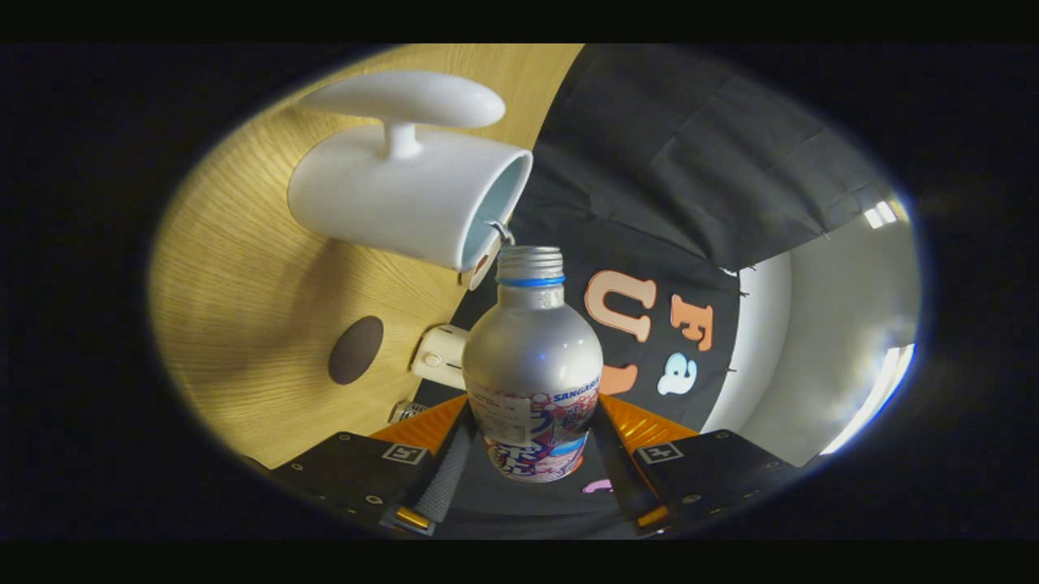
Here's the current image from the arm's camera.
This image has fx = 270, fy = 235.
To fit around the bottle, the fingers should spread 5.8 centimetres.
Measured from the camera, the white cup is 8.0 centimetres away.
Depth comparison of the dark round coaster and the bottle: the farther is the dark round coaster.
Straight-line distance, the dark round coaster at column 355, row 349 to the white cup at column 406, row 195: 24.2 centimetres.
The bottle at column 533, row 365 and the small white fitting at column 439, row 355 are 46.4 centimetres apart.
